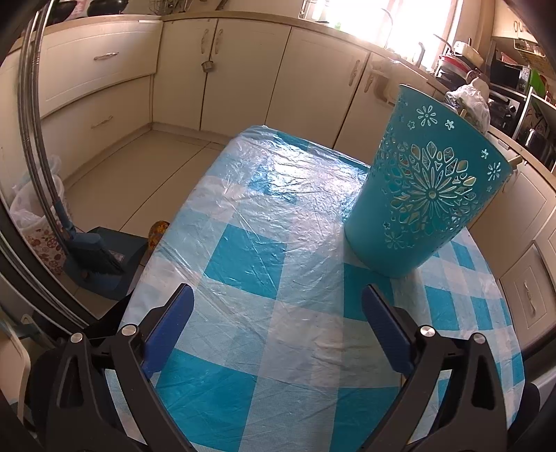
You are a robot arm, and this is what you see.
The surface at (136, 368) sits 1.8 inches from the camera.
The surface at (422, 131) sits 4.4 inches from the camera.
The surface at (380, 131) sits 35.6 inches from the camera.
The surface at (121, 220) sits 25.5 inches from the camera.
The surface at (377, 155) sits 6.7 inches from the camera.
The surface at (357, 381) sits 4.4 inches from the camera.
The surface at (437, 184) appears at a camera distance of 4.5 inches.
